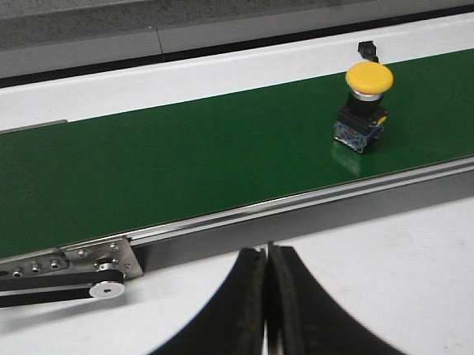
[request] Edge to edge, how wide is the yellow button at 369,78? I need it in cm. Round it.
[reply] 4 centimeters
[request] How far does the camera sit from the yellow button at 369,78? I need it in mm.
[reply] 323 millimeters
